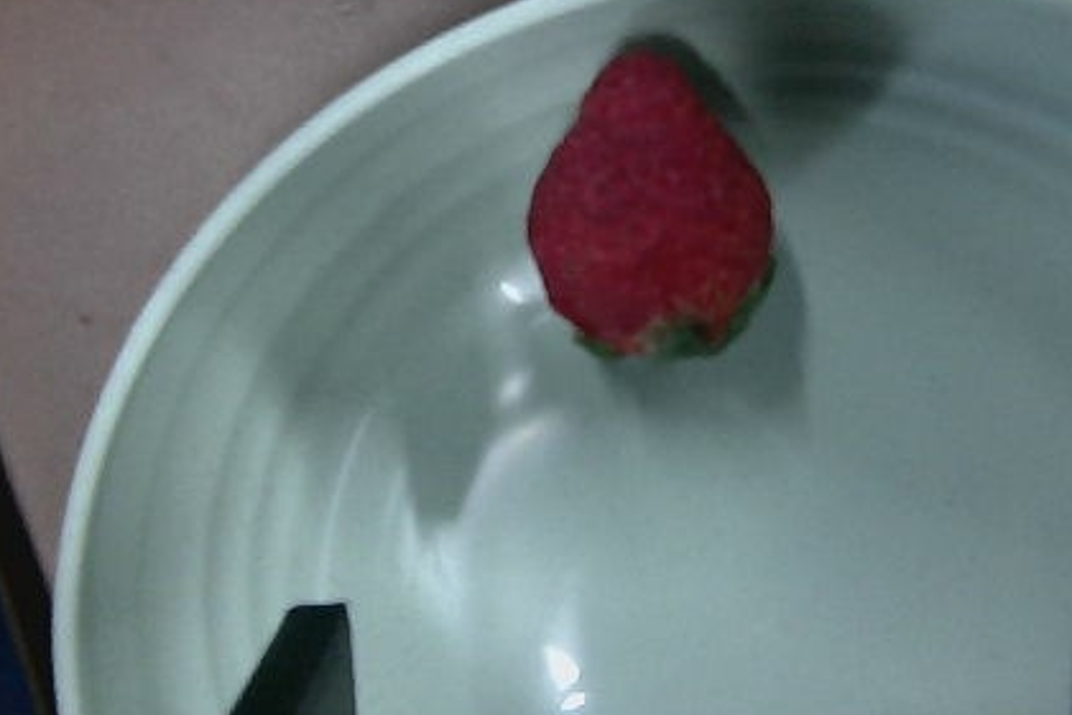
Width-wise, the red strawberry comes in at 3 cm.
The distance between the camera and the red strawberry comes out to 14 cm.
